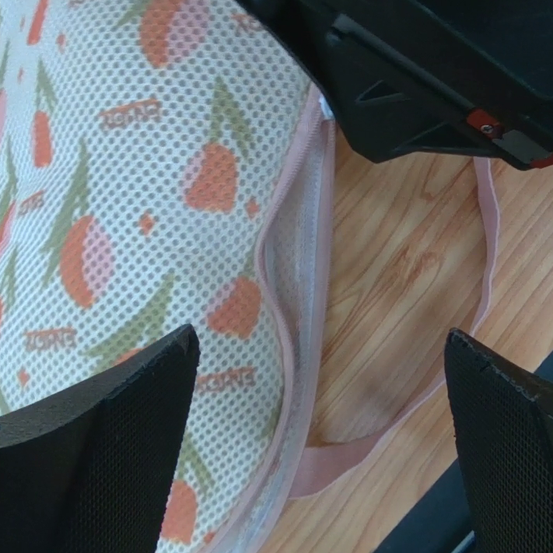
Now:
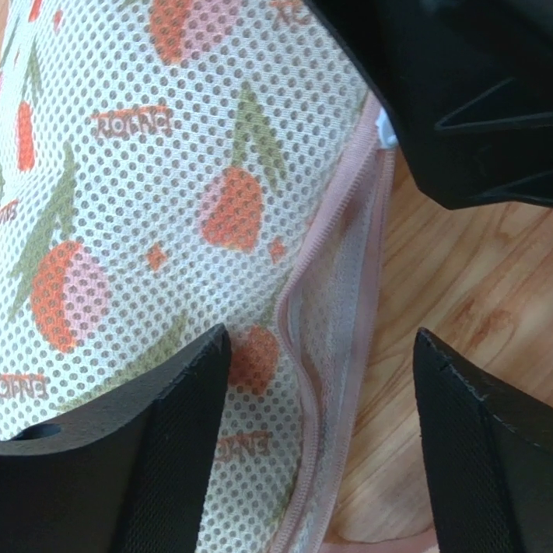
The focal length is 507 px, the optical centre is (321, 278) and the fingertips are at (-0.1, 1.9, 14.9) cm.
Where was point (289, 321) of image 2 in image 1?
[266, 270]
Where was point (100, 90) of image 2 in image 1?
[104, 93]
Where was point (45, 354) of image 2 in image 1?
[72, 310]
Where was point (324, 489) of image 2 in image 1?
[302, 413]
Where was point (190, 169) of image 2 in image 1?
[175, 146]
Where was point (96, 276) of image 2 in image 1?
[103, 243]
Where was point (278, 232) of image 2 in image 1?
[251, 193]
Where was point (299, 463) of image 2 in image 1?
[282, 391]
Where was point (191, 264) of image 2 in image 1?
[176, 227]
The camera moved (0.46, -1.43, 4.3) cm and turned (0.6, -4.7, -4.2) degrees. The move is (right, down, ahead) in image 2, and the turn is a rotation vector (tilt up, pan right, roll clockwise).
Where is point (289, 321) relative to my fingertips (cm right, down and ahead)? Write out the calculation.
Match in image 1: (266, 270)
Lens distortion: small
Without the rotation = (266, 270) rotated by (-0.6, 4.7, 4.2) degrees = (308, 273)
Disparity in y = 273 - 321 = -48 px
Pixels from centre = 273 - 278 = -5 px
Depth = (focal length * move down - pixels from centre * move ahead) / disparity = (507 * (-1.43) - (-5) * 4.3) / (-48) = (-725.01 - (-21.5)) / (-48) = -703.51 / (-48) = 14.7 cm
Right of the camera = (x - centre x) * depth / focal length = (289 - 321) * 14.7 / 507 = -0.9 cm
Down from the camera = (y - centre y) * depth / focal length = (321 - 278) * 14.7 / 507 = 1.2 cm
Offset = (right, down, depth) - fingertips = (-0.9, 1.2, 14.7) - (-0.1, 1.9, 14.9) = (-0.8, -0.7, -0.2) cm
Would the fingertips close on that exact spot? yes
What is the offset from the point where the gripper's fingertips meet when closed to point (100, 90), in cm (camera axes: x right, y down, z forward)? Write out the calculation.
Match in image 1: (104, 93)
Lens distortion: small
Without the rotation = (104, 93) rotated by (-0.6, 4.7, 4.2) degrees = (166, 91)
Disparity in x = 166 - 100 = 66 px
Pixels from centre = 166 - 321 = -155 px
Depth = (focal length * move right - pixels from centre * move ahead) / disparity = (507 * 0.46 - (-155) * 4.3) / 66 = (233.22 - (-666.5)) / 66 = 899.72 / 66 = 13.6 cm
Right of the camera = (x - centre x) * depth / focal length = (100 - 321) * 13.6 / 507 = -5.9 cm
Down from the camera = (y - centre y) * depth / focal length = (90 - 278) * 13.6 / 507 = -5.0 cm
Offset = (right, down, depth) - fingertips = (-5.9, -5.0, 13.6) - (-0.1, 1.9, 14.9) = (-5.8, -6.9, -1.3) cm
Would the fingertips close on that exact spot? no
